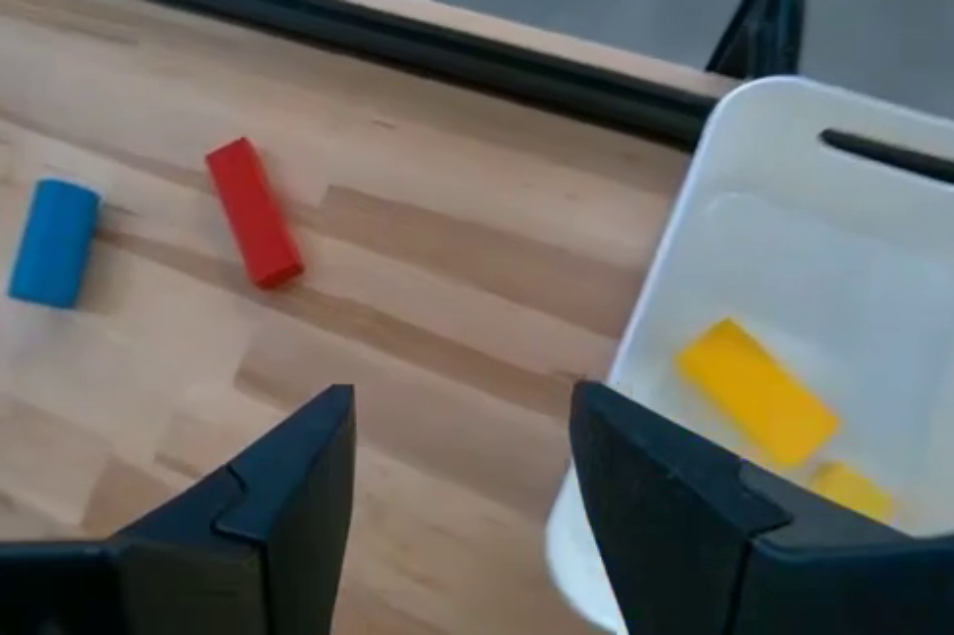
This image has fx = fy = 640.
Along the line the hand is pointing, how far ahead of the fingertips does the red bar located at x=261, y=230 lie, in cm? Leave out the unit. 21.2
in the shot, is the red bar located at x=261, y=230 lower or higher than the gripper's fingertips higher
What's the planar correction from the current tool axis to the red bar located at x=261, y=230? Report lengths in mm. 83 left / 23 down
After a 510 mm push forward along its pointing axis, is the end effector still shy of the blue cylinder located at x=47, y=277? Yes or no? no
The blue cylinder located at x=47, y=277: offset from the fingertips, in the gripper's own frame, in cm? 19.1 left / 4.5 down / 20.4 forward
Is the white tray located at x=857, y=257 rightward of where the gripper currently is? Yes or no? yes
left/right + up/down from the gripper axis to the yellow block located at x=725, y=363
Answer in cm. 12.6 right / 6.5 down
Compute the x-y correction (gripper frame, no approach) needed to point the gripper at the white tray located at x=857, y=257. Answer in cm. 19.2 right / 2.6 down
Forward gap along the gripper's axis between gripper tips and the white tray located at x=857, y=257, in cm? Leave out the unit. 17.7
